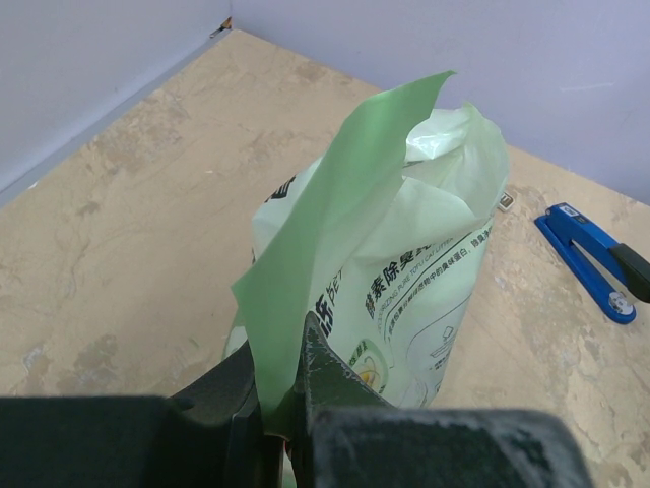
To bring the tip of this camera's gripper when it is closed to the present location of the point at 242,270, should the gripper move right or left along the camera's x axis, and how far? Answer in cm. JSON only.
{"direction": "left", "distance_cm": 7.3}

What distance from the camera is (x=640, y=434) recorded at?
0.414 m

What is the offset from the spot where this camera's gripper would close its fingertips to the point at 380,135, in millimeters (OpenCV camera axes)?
(27, -58, -18)

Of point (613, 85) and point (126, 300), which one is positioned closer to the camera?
point (126, 300)

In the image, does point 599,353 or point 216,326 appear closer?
point 216,326

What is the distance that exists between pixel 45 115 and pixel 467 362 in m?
0.520

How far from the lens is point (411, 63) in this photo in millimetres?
652

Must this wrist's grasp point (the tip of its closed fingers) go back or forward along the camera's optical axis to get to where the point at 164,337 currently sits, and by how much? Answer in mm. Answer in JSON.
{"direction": "forward", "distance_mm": 239}

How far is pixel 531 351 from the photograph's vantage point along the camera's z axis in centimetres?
44.6

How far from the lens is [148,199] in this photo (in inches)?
18.54

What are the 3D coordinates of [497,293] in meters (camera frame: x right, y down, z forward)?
(0.188, 0.054, 0.481)

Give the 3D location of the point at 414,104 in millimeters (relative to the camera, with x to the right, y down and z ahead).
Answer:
(28, -44, 139)

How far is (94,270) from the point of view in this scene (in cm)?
41.2

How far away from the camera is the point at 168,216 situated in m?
0.464

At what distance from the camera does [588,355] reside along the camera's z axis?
0.456 m

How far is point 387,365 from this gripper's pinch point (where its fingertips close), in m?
0.099

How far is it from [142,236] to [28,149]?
0.567 ft

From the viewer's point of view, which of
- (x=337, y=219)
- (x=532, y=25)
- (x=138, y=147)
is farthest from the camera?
(x=532, y=25)

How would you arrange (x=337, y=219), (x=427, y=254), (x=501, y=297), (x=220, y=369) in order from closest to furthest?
(x=220, y=369)
(x=337, y=219)
(x=427, y=254)
(x=501, y=297)

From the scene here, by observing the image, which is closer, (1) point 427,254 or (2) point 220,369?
(2) point 220,369

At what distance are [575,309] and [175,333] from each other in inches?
16.72

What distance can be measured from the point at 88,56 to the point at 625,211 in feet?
2.337

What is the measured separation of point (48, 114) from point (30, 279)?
0.198 meters

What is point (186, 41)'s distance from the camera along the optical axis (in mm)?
640

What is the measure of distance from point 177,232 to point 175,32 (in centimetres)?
33.3

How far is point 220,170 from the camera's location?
0.515 metres

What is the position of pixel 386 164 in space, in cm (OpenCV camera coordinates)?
(1.9, -2.5, 14.0)
